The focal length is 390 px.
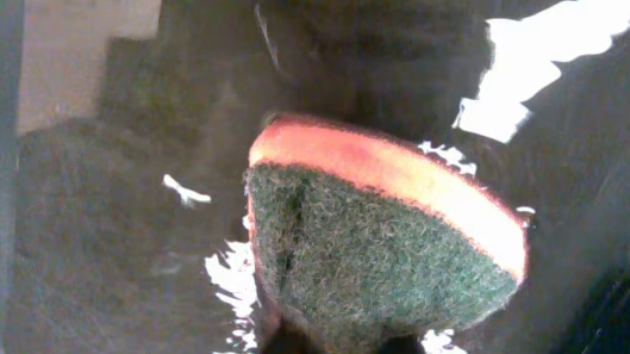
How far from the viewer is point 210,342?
110 millimetres

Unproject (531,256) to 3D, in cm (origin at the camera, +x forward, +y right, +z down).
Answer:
(8.6, 5.1, 1.9)

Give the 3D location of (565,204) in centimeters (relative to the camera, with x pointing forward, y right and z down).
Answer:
(8.1, 5.5, 0.6)

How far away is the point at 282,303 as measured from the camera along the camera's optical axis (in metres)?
0.072

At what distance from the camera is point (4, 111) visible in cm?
10.1

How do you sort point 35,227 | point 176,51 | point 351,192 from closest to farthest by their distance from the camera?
point 351,192, point 176,51, point 35,227

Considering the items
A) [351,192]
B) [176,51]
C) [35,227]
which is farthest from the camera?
[35,227]

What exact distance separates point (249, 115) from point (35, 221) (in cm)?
6.9

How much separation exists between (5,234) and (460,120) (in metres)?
0.123

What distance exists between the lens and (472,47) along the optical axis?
2.92 inches

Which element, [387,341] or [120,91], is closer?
[387,341]

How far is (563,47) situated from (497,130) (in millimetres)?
20

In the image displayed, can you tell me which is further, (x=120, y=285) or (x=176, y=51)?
(x=120, y=285)

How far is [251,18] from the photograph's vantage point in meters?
0.084

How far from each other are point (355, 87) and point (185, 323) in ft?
0.263

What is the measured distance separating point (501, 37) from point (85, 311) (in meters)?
0.129

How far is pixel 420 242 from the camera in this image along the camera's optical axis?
6.6 centimetres

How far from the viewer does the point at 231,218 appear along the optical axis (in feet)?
0.321

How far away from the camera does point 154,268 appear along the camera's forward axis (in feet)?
0.350

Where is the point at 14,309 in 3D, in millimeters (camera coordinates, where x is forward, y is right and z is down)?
(119, -89, 39)

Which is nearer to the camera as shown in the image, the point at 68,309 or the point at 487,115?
the point at 487,115

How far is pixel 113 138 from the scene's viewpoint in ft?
0.321
